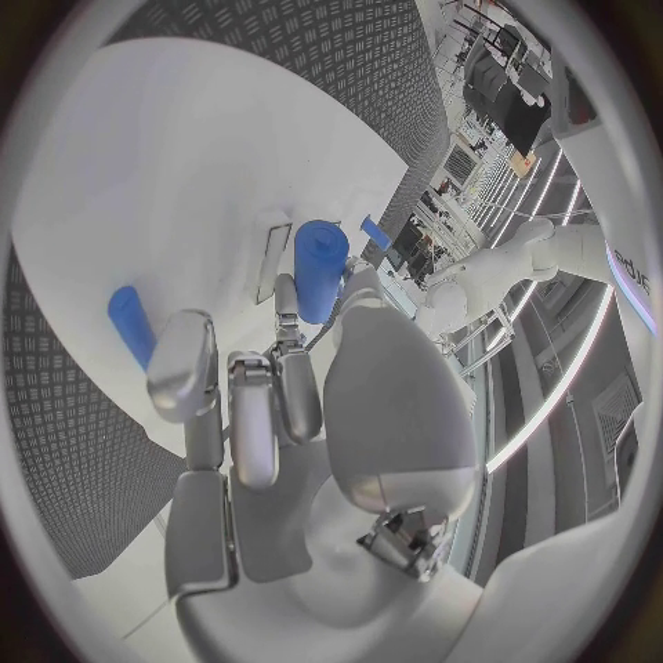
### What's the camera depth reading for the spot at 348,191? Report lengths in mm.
Approximately 158 mm

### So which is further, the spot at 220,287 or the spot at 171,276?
The spot at 220,287

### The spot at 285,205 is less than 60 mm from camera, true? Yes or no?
No

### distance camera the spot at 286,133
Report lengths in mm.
Approximately 75 mm

